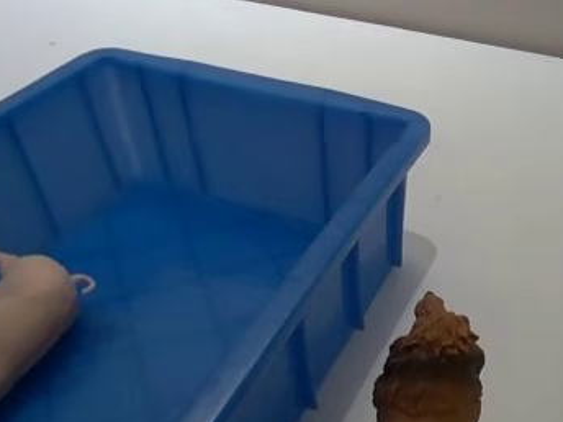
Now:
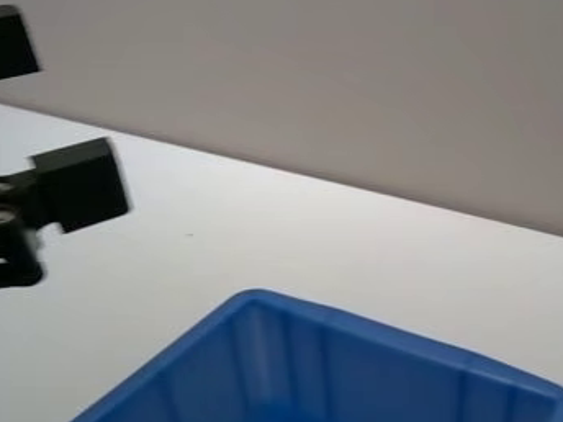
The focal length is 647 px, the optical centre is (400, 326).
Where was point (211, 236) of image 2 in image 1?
[73, 46]
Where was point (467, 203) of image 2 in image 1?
[344, 7]
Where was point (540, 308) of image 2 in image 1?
[416, 93]
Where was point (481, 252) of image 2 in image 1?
[358, 49]
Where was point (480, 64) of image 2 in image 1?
out of view
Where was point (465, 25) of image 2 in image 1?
out of view
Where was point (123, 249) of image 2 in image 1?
out of view
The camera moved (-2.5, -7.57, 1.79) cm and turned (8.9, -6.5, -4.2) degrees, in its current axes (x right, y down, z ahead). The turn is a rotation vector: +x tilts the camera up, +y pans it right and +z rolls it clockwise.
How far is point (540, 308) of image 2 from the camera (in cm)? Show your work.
Same point in image 1: (416, 93)
Lens distortion: small
Without the rotation = (416, 93) rotated by (-8.9, 6.5, 4.2) degrees = (501, 204)
Shift in y = 204 - 308 = -104 px
Pixels from centre = 204 - 326 = -122 px
Depth = (focal length * move down - pixels from centre * move ahead) / shift = (647 * (-7.57) - (-122) * 1.79) / (-104) = (-4897.79 - (-218.38)) / (-104) = -4679.41 / (-104) = 45.0 cm
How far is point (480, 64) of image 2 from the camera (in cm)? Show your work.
Same point in image 1: out of view, so can't triangulate
Depth ≈ 48.3 cm
